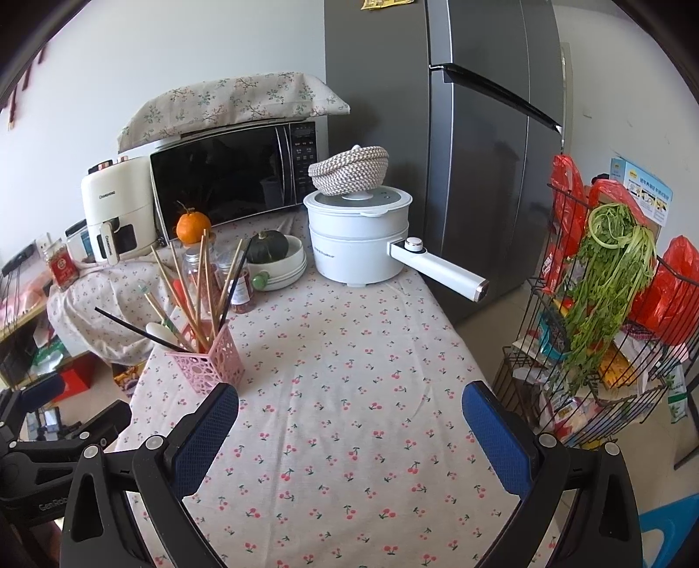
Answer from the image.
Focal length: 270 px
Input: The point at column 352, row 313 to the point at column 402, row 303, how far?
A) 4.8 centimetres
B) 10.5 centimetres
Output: B
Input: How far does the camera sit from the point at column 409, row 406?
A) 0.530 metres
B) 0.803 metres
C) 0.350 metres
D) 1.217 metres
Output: C
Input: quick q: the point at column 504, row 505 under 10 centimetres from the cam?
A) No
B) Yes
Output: A
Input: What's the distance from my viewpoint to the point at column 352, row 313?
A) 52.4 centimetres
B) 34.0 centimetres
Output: A
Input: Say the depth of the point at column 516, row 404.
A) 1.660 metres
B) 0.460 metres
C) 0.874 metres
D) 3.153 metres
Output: B
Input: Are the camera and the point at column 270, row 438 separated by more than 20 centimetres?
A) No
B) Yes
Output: B
